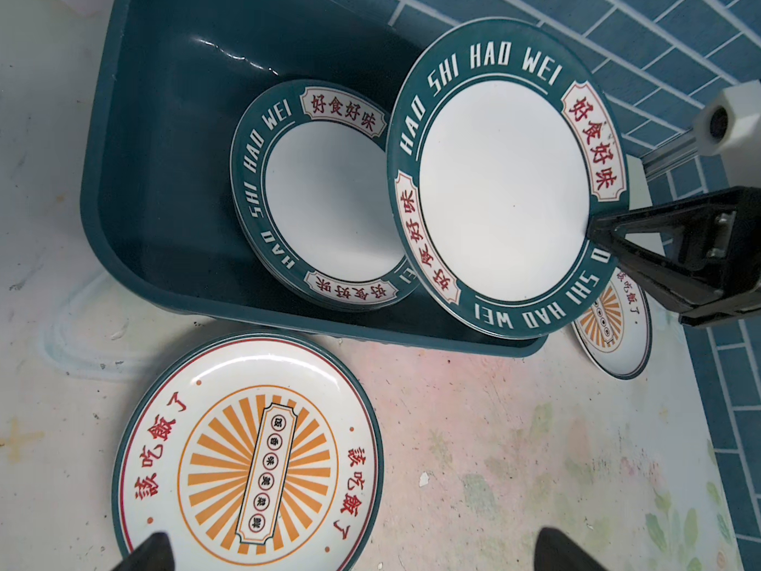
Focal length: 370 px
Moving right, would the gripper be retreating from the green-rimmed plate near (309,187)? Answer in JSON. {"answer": true}
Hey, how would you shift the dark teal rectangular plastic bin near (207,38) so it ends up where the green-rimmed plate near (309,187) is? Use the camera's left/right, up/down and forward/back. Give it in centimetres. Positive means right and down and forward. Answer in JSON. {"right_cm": 7.9, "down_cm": 10.7, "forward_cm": 0.6}
